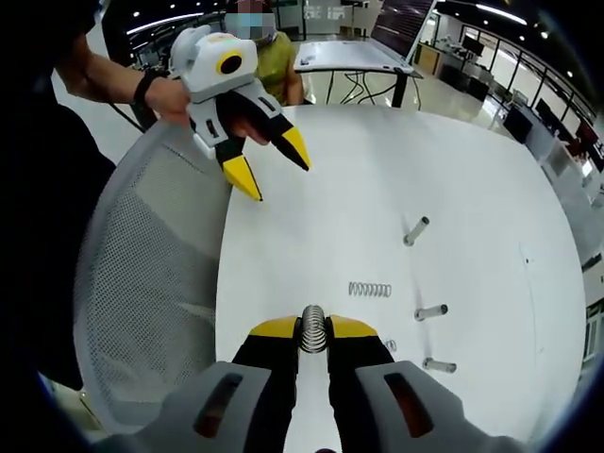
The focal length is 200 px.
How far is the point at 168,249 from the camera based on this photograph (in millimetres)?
248

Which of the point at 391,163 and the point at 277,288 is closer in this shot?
the point at 277,288

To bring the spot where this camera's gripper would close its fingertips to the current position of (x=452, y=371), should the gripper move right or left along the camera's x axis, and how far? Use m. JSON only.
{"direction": "right", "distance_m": 0.144}

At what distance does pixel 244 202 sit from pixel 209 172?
0.10 m

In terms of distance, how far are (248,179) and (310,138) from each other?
0.26 metres

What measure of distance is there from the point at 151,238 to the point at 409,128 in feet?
1.86

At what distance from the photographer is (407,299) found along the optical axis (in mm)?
226

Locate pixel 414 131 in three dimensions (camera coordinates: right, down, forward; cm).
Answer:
(25.4, -24.4, 39.7)

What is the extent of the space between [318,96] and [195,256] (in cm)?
225.5

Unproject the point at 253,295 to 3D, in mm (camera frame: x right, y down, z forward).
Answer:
(-72, 82, 237)

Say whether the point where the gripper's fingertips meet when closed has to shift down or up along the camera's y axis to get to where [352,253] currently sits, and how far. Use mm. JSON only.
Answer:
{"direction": "up", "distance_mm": 33}

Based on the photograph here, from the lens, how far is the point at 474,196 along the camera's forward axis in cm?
30.2

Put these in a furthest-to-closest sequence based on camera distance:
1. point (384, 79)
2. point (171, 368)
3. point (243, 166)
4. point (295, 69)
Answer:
point (384, 79) > point (295, 69) > point (171, 368) > point (243, 166)

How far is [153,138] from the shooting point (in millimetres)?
199

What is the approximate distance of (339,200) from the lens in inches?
11.81

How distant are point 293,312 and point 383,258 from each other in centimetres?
13.7

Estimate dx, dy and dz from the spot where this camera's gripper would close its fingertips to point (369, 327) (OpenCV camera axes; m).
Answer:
(0.026, -0.012, -0.033)

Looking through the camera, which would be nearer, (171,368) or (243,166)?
(243,166)

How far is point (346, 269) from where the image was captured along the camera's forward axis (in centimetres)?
25.0

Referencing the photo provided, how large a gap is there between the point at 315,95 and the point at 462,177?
2151mm

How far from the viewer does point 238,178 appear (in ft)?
0.54

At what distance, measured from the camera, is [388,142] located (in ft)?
1.21

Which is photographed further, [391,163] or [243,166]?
[391,163]

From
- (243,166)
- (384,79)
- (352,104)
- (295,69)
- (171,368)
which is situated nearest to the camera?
(243,166)

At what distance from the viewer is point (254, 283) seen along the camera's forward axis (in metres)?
0.24

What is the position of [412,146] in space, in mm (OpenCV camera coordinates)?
(222, -184, 367)

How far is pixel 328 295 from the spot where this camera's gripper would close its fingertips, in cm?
11.2
